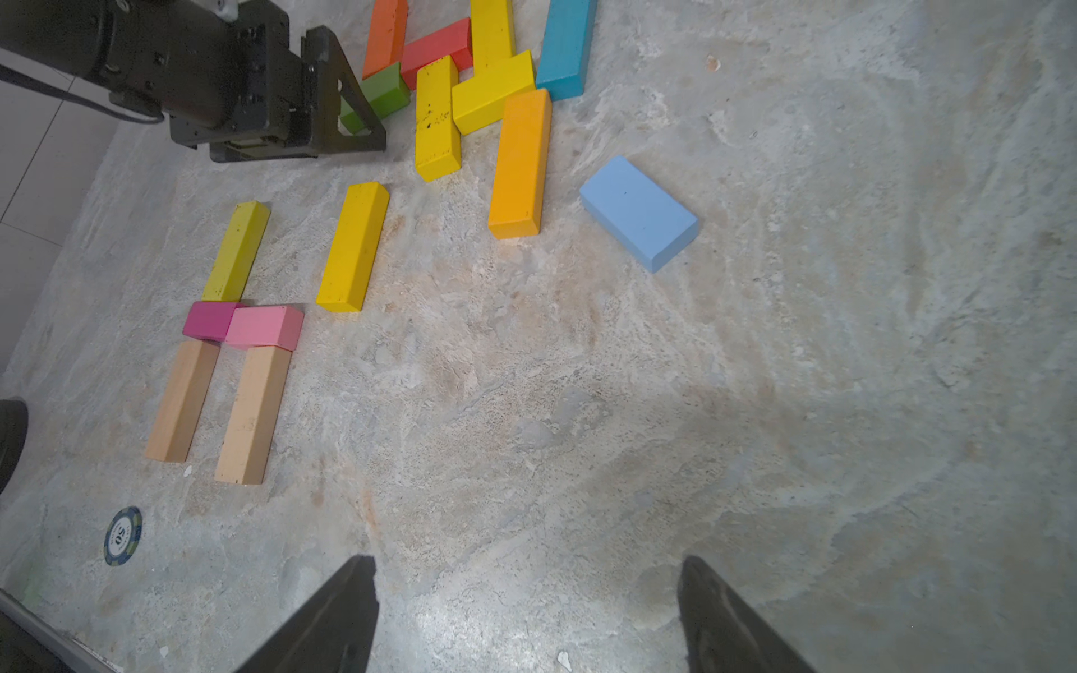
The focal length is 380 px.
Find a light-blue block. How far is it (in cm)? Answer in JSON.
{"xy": [626, 202], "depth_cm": 19.9}
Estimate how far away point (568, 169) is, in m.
0.237
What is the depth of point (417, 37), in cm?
33.2
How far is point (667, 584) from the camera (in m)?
0.162
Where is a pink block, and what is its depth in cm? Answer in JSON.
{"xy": [263, 326], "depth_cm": 28.4}
